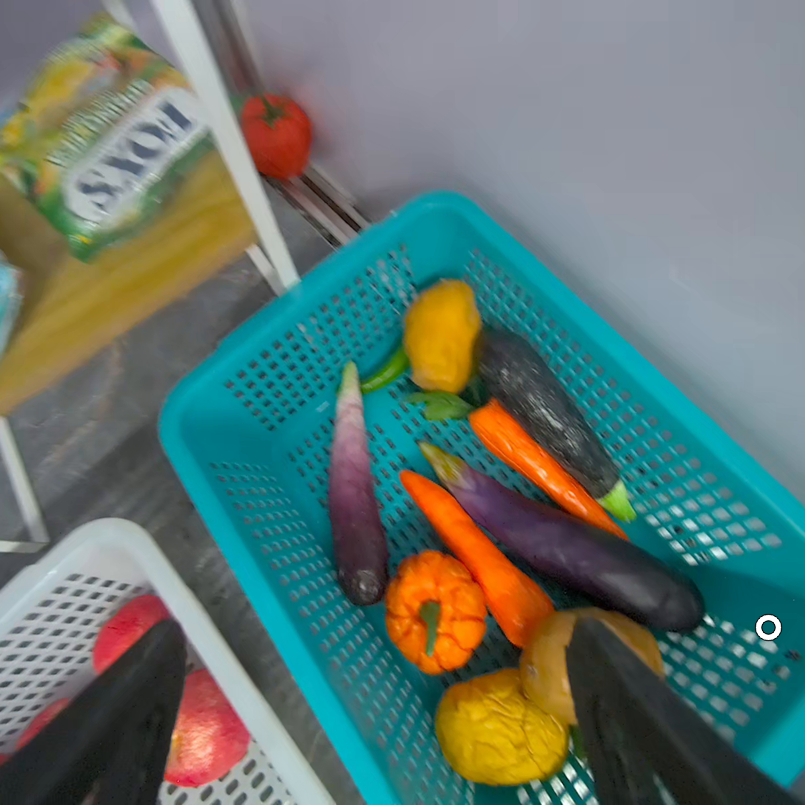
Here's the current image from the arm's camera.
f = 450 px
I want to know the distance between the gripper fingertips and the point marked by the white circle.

About 287 mm

